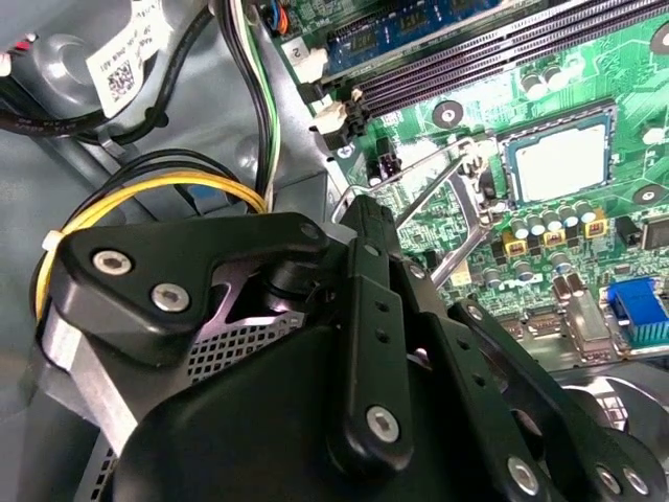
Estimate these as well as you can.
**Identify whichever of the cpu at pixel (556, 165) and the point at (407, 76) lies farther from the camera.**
From the camera's viewpoint, the farther of the cpu at pixel (556, 165) and the point at (407, 76) is the cpu at pixel (556, 165).

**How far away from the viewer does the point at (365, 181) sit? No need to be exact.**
Looking through the camera, the point at (365, 181) is about 19 centimeters away.

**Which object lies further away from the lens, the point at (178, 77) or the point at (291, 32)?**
Between the point at (178, 77) and the point at (291, 32), the greater distance from the camera belongs to the point at (178, 77).

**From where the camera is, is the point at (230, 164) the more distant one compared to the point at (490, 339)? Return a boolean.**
True

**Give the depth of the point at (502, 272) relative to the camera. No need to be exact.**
Looking through the camera, the point at (502, 272) is about 23 centimeters away.

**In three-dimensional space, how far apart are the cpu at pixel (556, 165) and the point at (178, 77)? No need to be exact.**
The Euclidean distance from the cpu at pixel (556, 165) to the point at (178, 77) measures 16 centimeters.

